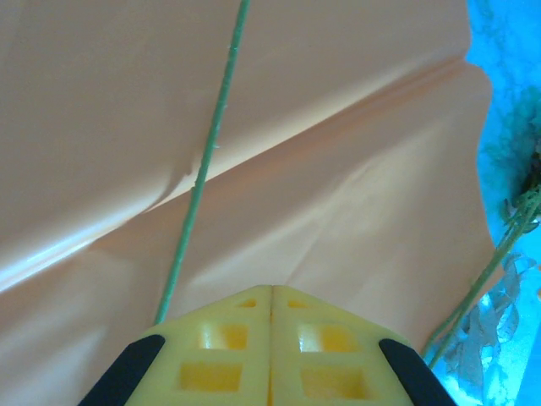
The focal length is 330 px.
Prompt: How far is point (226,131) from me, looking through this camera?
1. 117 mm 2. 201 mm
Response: 2.

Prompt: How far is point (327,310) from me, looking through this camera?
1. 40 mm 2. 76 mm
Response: 2.

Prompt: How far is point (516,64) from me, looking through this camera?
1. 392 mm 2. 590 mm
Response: 1.

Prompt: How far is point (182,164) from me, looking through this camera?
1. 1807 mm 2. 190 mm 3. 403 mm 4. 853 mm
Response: 2.

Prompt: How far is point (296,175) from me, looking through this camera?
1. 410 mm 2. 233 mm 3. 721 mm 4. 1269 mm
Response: 2.

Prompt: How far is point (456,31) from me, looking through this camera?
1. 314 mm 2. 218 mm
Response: 1.

